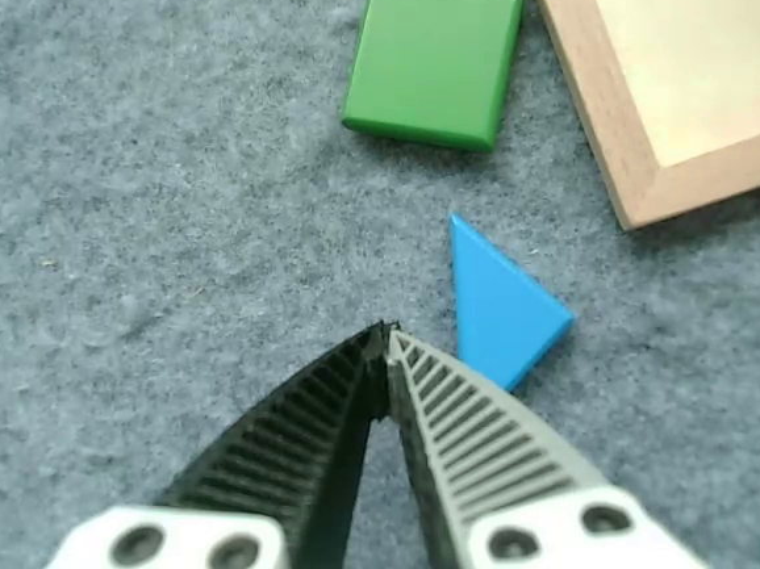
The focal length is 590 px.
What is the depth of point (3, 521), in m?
0.152
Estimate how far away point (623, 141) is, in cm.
12.5
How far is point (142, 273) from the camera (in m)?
0.150
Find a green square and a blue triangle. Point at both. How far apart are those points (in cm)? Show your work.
Green square: at (435, 59), depth ≈ 13.2 cm
Blue triangle: at (501, 308), depth ≈ 12.6 cm
Difference across the image ≈ 5.6 cm
Depth difference = 13.2 − 12.6 = 0.6 cm
Distance = √(difference across the image² + depth difference²) = √(5.6² + 0.6²) = 5.6 cm
